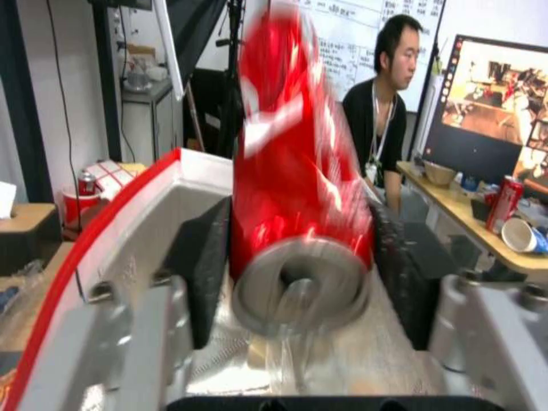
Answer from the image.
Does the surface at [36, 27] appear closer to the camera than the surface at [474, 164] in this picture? Yes
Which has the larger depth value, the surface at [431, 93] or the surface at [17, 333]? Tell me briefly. The surface at [431, 93], I'd say.
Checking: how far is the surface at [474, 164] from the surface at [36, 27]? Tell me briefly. Looks like 1494 millimeters.
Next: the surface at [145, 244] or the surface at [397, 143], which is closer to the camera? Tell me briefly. The nearer one is the surface at [145, 244].
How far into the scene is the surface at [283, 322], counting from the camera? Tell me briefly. It's about 122 millimeters away.
